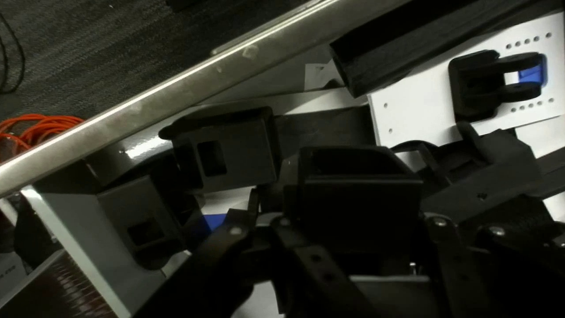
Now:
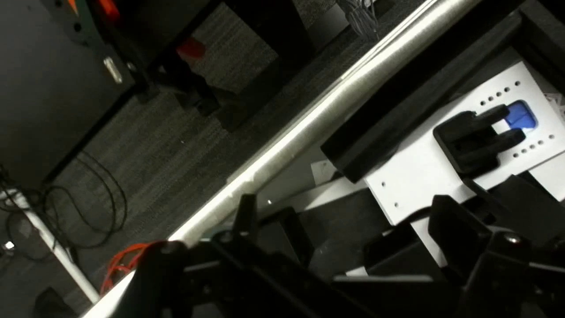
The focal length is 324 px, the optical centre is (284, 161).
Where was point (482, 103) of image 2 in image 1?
[507, 46]
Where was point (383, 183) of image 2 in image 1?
[385, 105]
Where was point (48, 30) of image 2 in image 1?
out of view
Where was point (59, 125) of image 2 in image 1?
out of view
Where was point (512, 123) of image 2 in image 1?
[523, 76]
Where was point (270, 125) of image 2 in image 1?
[223, 18]
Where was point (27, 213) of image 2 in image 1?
out of view
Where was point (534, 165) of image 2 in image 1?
[522, 124]
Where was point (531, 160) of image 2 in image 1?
[521, 119]
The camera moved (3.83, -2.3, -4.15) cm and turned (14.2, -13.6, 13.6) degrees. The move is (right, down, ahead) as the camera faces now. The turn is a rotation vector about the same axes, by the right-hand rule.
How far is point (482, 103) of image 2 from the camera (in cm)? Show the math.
Same point in image 1: (507, 46)
Lens distortion: small
Without the rotation = (507, 46) rotated by (-14.2, 13.6, -13.6) degrees = (586, 53)
Disparity in x = 586 - 482 = 104 px
Pixels from centre = 586 - 284 = 302 px
Depth = (focal length * move right - pixels from centre * move ahead) / disparity = (324 * 3.83 - 302 * (-4.15)) / 104 = (1240.92 - (-1253.3)) / 104 = 2494.22 / 104 = 24.0 cm
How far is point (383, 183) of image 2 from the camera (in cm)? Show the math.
Same point in image 1: (385, 105)
Lens distortion: small
Without the rotation = (385, 105) rotated by (-14.2, 13.6, -13.6) degrees = (466, 150)
Disparity in x = 466 - 383 = 83 px
Pixels from centre = 466 - 284 = 182 px
Depth = (focal length * move right - pixels from centre * move ahead) / disparity = (324 * 3.83 - 182 * (-4.15)) / 83 = (1240.92 - (-755.3)) / 83 = 1996.22 / 83 = 24.1 cm
